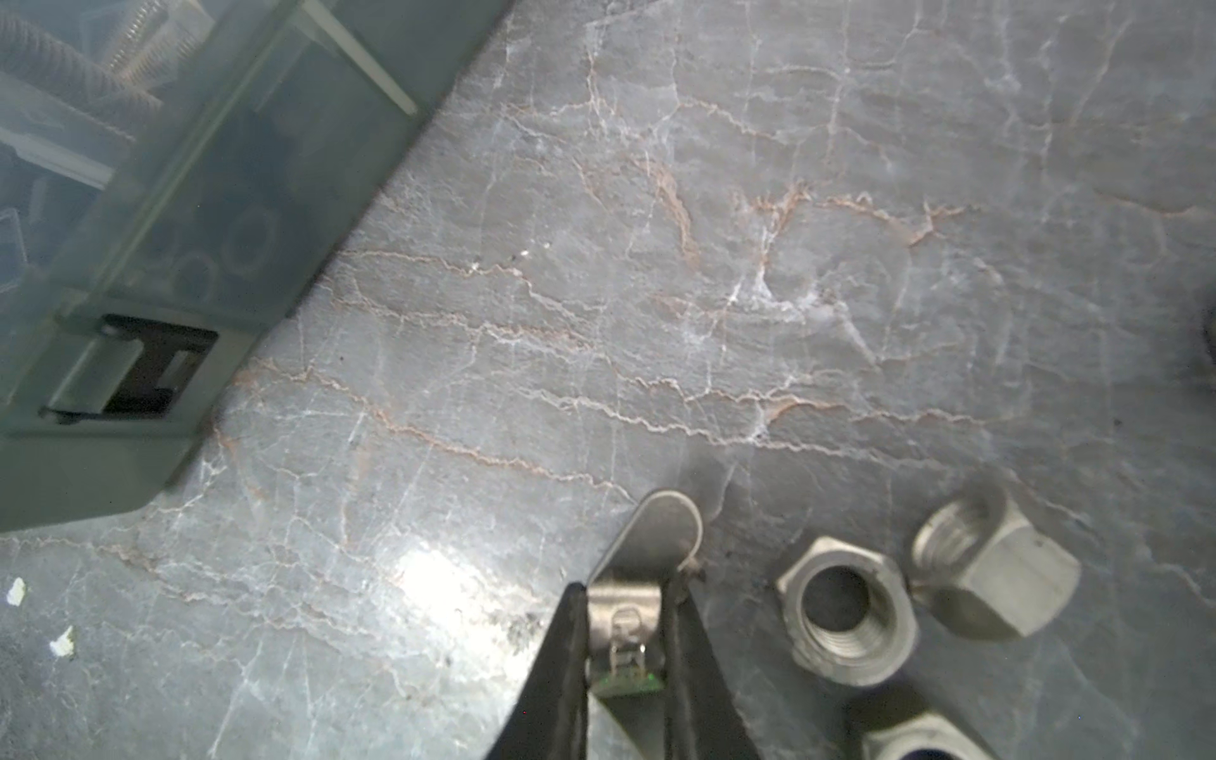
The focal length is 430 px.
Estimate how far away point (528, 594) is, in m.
0.109
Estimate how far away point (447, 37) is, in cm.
12.9
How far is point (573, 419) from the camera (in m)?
0.114
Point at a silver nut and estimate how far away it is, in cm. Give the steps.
Pixel: (859, 655)
Edge pixels: (786, 626), (907, 595)
Size in pixels = sqrt((907 - 786)^2 + (626 - 595)^2) = 125 px
True size ≈ 2.5 cm
Depth = focal length * true size / size in pixels = 430 * 2.5 / 125 = 8.6 cm
